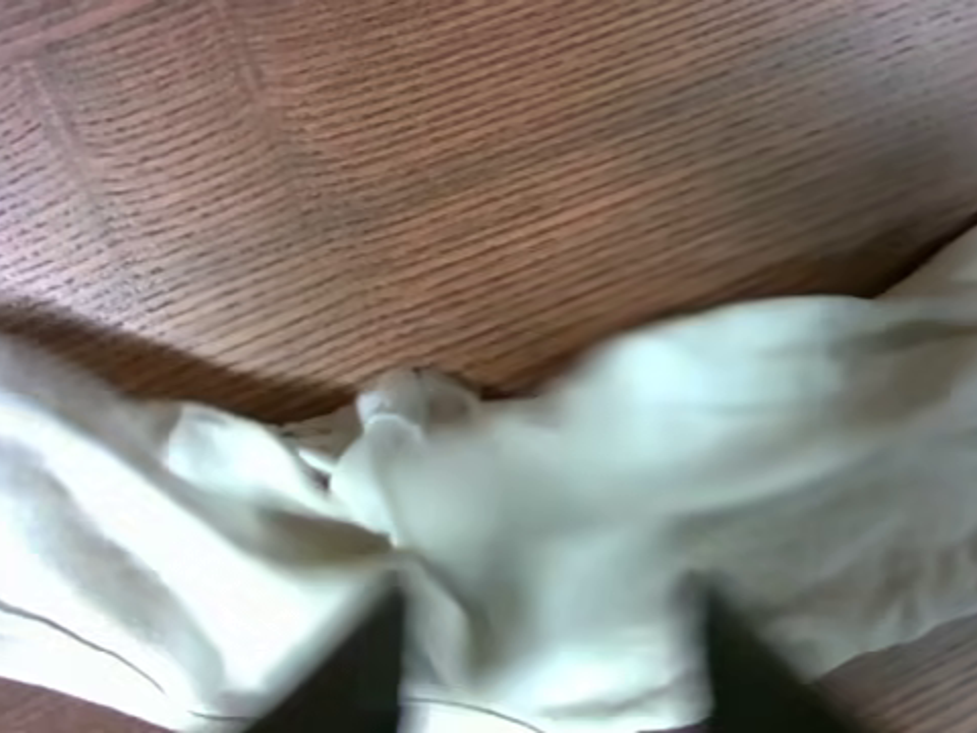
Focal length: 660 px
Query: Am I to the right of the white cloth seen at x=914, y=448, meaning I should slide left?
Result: No.
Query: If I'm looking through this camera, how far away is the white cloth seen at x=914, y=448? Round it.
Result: Approximately 18cm.
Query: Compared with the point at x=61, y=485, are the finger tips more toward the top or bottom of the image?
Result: Bottom.
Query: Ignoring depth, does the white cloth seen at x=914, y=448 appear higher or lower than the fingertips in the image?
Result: Higher.
